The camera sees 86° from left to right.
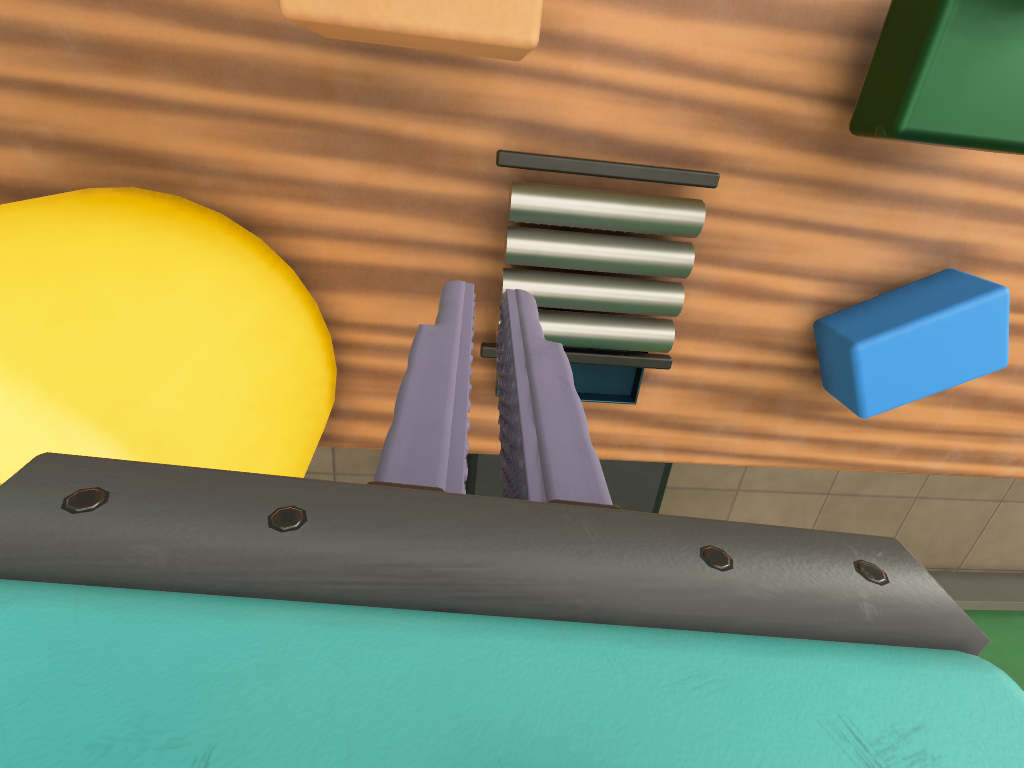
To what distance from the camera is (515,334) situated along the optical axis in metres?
0.16

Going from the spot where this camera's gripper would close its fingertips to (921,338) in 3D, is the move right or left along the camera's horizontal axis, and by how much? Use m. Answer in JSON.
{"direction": "right", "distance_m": 0.427}

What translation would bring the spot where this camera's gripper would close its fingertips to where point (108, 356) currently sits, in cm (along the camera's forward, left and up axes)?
(9.4, 21.3, -1.1)

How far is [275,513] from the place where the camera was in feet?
0.23

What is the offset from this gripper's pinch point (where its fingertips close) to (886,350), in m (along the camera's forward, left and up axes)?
(0.352, -0.394, 0.008)

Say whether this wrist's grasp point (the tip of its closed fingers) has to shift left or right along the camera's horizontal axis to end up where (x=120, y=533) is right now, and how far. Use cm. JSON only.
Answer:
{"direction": "left", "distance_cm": 3.6}

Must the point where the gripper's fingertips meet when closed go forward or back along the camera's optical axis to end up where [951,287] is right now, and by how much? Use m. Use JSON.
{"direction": "forward", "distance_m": 0.365}

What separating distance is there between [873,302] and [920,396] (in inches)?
4.43

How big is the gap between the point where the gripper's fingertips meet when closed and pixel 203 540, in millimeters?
151

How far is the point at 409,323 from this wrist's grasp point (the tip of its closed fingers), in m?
0.40

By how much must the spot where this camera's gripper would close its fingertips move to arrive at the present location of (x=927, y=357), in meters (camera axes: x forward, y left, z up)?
(0.359, -0.442, 0.002)

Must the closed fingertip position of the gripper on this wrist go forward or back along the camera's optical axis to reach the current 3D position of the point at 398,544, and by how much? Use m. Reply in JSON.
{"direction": "back", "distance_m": 0.137}

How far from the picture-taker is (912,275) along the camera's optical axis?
609 mm

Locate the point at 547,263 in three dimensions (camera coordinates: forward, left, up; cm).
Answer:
(51.5, -3.4, 11.4)

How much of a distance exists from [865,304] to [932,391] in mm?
115

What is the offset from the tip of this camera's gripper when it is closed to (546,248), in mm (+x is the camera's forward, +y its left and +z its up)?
(299, -42, 100)

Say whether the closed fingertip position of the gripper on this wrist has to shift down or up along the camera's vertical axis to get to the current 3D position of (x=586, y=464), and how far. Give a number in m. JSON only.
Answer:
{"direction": "down", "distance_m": 0.042}

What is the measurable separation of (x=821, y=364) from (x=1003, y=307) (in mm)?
168

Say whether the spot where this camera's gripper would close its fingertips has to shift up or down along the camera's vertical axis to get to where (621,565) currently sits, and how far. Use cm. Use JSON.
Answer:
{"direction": "down", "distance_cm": 5.0}

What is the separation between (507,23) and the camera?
1.106 feet
